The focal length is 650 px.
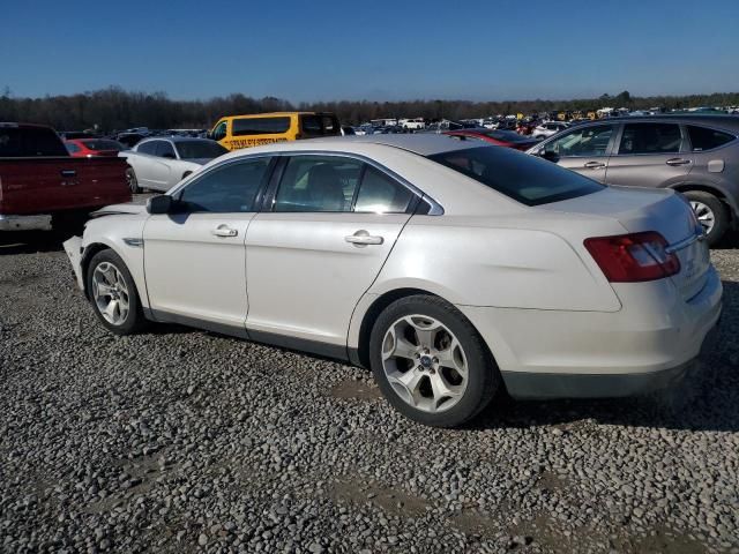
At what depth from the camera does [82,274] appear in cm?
540

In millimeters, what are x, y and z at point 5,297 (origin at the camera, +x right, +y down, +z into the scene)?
(-3678, 204, 6562)

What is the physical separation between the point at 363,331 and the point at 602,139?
19.5 feet

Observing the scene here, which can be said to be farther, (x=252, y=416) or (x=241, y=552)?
(x=252, y=416)

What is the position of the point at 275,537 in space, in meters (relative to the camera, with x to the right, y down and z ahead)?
(-0.38, 1.04, 2.61)

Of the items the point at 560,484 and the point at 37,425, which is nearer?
the point at 560,484

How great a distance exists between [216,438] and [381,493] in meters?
1.03

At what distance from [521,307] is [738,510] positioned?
3.91 feet

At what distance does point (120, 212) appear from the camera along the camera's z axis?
5195 mm

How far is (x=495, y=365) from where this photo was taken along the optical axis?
320 cm

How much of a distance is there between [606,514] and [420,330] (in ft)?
3.99

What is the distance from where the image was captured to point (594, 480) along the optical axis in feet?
9.52

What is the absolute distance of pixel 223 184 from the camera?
4469mm

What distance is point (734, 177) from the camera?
727 cm

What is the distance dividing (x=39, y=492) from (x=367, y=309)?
1802mm

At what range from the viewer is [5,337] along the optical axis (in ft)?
17.2

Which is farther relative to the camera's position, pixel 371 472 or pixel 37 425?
pixel 37 425

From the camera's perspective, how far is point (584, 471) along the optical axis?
9.78ft

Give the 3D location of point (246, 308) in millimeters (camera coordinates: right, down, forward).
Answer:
(-787, 203, 4160)

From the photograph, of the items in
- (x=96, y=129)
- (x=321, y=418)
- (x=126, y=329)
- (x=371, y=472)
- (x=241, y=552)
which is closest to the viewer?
(x=241, y=552)

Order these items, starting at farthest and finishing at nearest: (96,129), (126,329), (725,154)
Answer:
(96,129), (725,154), (126,329)

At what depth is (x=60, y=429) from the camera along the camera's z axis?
3596mm

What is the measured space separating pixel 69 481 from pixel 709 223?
278 inches
